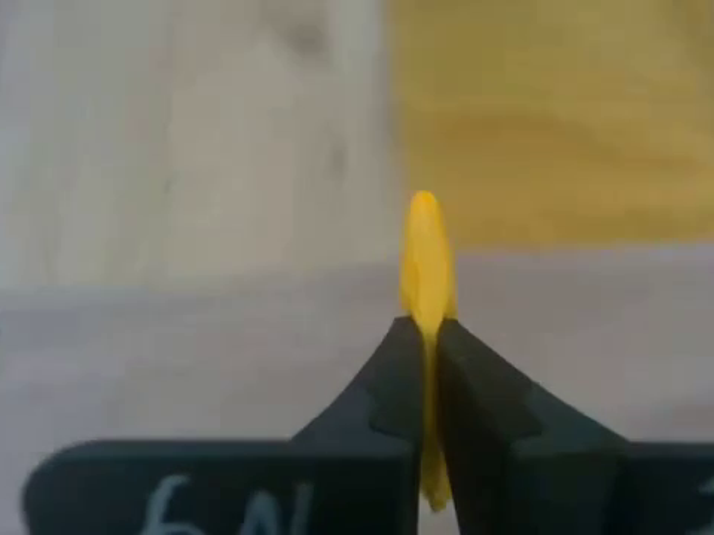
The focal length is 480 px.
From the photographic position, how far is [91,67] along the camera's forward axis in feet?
0.90

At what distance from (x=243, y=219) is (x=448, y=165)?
0.11 meters

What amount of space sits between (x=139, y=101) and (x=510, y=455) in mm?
273

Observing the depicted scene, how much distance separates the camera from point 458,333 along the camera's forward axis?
93 millimetres

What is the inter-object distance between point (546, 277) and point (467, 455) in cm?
17.6

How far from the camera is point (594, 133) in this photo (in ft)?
0.88

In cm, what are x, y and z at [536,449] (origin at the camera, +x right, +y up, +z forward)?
(1.9, -1.9, 5.0)

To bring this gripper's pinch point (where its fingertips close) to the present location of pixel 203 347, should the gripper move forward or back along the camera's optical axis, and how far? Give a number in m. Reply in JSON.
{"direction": "forward", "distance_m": 0.102}

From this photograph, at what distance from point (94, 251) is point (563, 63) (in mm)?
281

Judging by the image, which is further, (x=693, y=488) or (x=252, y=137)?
(x=252, y=137)

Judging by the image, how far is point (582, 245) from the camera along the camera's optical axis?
0.781 ft

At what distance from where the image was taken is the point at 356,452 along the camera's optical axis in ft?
0.12

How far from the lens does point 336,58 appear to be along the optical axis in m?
0.28

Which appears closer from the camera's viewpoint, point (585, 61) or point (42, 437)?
point (42, 437)

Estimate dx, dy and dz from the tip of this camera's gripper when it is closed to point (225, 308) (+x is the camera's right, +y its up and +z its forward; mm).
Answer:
(-75, 0, 109)

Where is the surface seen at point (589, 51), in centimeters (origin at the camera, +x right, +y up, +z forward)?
(14.7, 13.6, 29.4)

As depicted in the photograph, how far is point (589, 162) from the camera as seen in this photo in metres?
0.26

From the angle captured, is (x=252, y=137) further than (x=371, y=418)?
Yes

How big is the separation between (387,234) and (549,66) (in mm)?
156

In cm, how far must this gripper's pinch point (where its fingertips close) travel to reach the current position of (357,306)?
11.3

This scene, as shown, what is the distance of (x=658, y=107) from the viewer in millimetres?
278

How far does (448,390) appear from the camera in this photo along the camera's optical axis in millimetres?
82

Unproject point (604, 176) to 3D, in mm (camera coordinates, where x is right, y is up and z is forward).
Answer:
(136, 50, 256)

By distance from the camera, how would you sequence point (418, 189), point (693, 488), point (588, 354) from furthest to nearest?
1. point (418, 189)
2. point (588, 354)
3. point (693, 488)

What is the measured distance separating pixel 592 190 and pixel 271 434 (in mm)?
202

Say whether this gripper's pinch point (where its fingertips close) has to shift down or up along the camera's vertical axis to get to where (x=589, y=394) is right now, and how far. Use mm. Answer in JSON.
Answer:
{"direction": "down", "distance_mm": 38}

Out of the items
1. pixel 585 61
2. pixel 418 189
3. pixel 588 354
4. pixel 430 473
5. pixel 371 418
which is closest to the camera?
pixel 371 418
